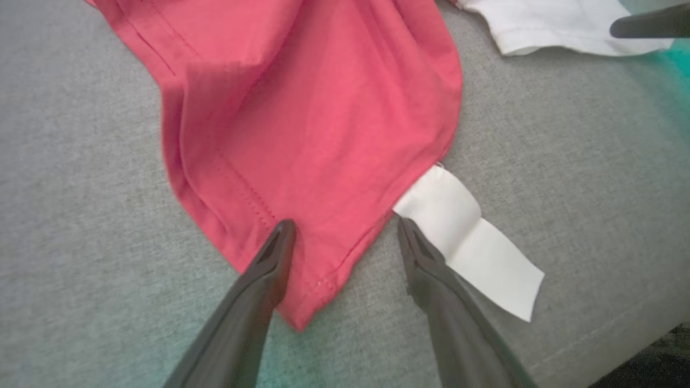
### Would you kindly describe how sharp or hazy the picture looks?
The picture looks slightly soft and hazy.

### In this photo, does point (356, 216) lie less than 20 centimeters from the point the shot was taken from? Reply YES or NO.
YES

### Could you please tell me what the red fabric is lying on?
The red fabric is lying on a grey surface.

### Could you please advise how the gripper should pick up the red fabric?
Pinch a raised fold gently.

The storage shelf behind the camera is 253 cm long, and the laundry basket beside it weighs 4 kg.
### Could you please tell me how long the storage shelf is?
253 cm

